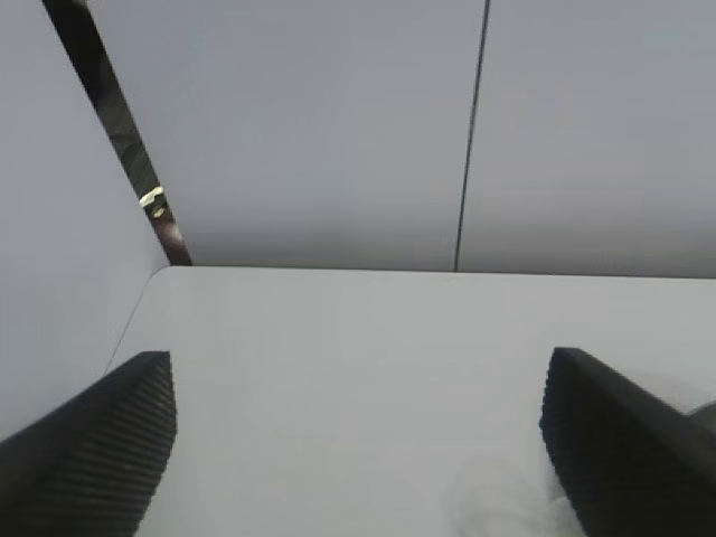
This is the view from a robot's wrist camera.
the spot at pixel (546, 288) depth estimate ... 70.3 cm
the spot at pixel (500, 505)–the spot at pixel (637, 138) distance ... 40.9 cm
depth reading for the spot at pixel (500, 505) ... 54.0 cm
distance between the spot at pixel (546, 288) and the spot at pixel (502, 393) ... 16.0 cm
the spot at pixel (502, 393)-to-spot at pixel (137, 293) depth gap ... 10.6 cm
depth at the spot at pixel (284, 339) ... 65.8 cm
